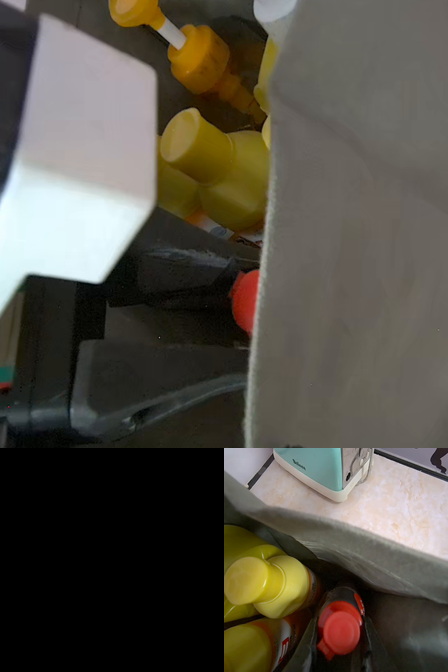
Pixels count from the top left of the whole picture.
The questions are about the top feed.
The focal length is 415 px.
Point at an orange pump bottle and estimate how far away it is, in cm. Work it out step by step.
Pixel: (196, 57)
Edges: (172, 71), (211, 28)
Span in pixels = sqrt((211 - 172)^2 + (71 - 28)^2) = 58 px
Physical span: about 3.3 cm
Depth = focal length * physical span / span in pixels = 415 * 3.3 / 58 = 23.6 cm
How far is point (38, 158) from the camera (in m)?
0.06
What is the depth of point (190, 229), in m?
0.16
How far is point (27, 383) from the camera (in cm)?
11.1
